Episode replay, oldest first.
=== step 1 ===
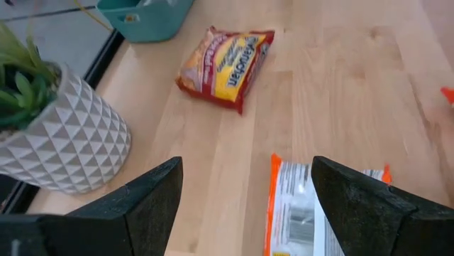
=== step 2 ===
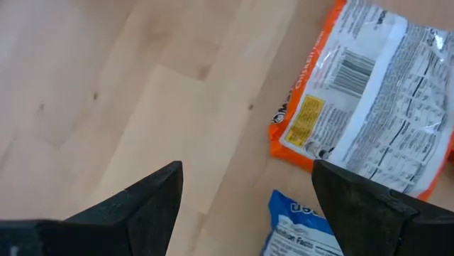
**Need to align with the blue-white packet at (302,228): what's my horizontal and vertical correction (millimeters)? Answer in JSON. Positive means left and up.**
{"left_mm": -36, "up_mm": -52}

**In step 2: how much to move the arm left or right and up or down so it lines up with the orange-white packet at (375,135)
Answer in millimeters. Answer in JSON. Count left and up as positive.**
{"left_mm": -85, "up_mm": 2}

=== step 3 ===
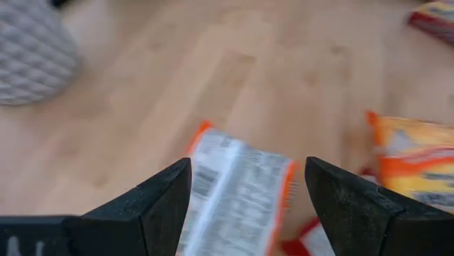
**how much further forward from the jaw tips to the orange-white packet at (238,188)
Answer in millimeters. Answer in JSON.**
{"estimate_mm": 82}

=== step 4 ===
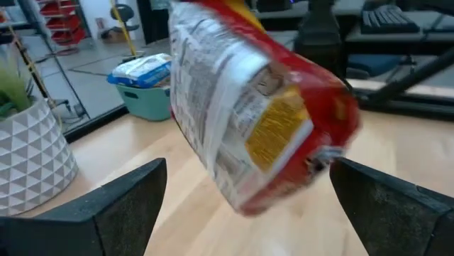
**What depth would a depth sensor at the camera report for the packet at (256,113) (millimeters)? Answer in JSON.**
{"estimate_mm": 85}

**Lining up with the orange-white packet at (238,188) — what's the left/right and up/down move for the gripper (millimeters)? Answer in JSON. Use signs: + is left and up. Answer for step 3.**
{"left_mm": 2, "up_mm": -66}

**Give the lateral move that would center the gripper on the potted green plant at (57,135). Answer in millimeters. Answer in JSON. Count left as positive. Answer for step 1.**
{"left_mm": 178}

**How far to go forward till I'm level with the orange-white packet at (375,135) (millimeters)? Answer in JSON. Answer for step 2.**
{"estimate_mm": 42}

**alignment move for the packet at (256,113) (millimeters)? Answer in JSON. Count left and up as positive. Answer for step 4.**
{"left_mm": 0, "up_mm": 32}

